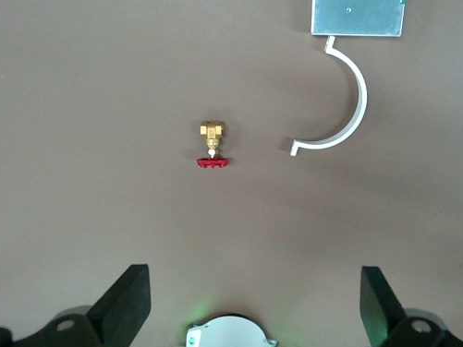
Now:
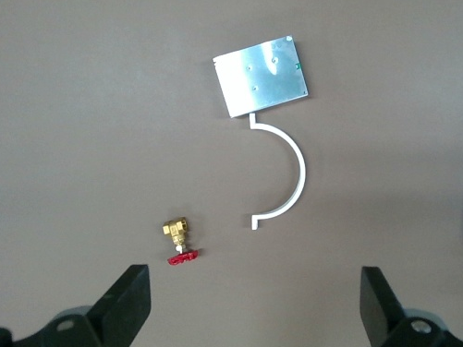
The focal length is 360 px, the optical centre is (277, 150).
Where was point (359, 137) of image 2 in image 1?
[427, 95]
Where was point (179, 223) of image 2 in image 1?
[218, 128]
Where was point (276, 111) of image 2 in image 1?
[355, 41]
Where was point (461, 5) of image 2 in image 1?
out of view
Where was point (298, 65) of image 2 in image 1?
[402, 0]
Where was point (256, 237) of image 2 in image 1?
[290, 162]
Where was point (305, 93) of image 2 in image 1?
[398, 34]
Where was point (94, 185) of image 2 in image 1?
[135, 61]
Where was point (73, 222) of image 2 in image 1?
[103, 93]
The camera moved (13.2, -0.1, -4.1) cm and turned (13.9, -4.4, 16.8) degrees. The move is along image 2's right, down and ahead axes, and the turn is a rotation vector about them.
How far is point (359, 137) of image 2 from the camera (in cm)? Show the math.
Same point in image 1: (427, 95)
Lens distortion: small
With the camera's turn undone = (427, 95) rotated by (-13.9, 4.4, -16.8) degrees = (446, 136)
Disparity in x = 446 - 359 = 87 px
Pixels from centre = 446 - 277 = 169 px
Depth = (focal length × move right - pixels from centre × move ahead) / disparity = (360 × 13.2 - 169 × (-4.1)) / 87 = (4752 - (-692.9)) / 87 = 5444.9 / 87 = 62.6 cm
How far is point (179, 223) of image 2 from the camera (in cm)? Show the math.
Same point in image 1: (218, 128)
Lens distortion: small
With the camera's turn undone = (218, 128) rotated by (-13.9, 4.4, -16.8) degrees = (254, 229)
Disparity in x = 254 - 179 = 75 px
Pixels from centre = 254 - 277 = -23 px
Depth = (focal length × move right - pixels from centre × move ahead) / disparity = (360 × 13.2 - (-23) × (-4.1)) / 75 = (4752 - 94.3) / 75 = 4657.7 / 75 = 62.1 cm
